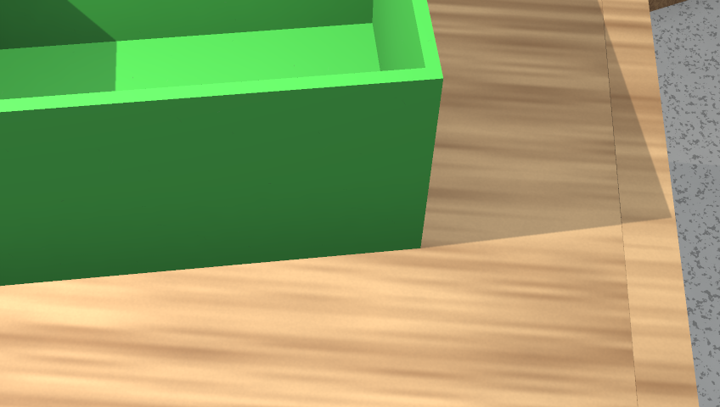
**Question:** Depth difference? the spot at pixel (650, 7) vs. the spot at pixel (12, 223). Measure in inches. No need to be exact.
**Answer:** 56

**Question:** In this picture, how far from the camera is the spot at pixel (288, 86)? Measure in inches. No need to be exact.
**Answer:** 8

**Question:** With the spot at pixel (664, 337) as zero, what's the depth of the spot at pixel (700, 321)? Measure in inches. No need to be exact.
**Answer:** 43

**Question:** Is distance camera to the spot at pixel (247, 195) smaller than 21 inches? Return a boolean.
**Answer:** true

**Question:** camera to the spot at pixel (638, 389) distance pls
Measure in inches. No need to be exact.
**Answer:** 10

